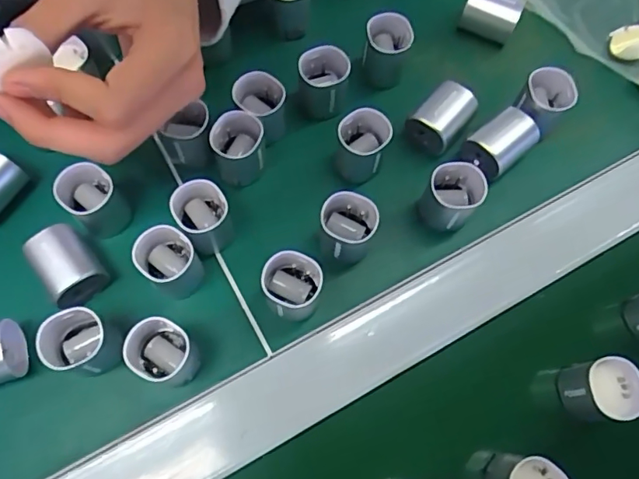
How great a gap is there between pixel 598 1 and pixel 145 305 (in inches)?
14.92

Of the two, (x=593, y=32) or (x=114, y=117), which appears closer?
(x=114, y=117)

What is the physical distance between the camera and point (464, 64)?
36.2 cm

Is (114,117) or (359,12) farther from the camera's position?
(359,12)

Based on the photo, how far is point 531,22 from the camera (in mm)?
345

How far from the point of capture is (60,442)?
27.2cm

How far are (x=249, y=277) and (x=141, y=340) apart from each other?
6.7 centimetres

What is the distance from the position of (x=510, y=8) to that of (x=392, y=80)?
85 millimetres

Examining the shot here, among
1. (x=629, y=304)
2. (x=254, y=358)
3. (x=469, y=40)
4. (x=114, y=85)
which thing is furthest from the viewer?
(x=469, y=40)

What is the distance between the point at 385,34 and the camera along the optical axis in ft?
1.09

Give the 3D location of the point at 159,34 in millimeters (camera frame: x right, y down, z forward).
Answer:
(-68, -87, 221)

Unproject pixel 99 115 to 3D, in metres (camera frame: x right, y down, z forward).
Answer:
(-0.087, -0.049, 0.207)

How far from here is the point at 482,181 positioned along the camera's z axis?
0.29 m

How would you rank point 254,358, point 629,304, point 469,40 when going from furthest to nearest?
point 469,40, point 629,304, point 254,358

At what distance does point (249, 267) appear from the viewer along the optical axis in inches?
11.94

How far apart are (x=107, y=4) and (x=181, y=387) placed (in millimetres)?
186

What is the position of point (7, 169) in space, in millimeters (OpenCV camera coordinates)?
(-175, -39, 293)

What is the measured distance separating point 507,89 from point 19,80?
287 mm

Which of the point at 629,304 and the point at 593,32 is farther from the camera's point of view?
the point at 593,32

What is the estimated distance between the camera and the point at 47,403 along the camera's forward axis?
0.28 meters

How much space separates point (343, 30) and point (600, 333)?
10.49 inches

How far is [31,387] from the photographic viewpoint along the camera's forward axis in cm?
28.0

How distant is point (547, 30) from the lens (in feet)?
1.15
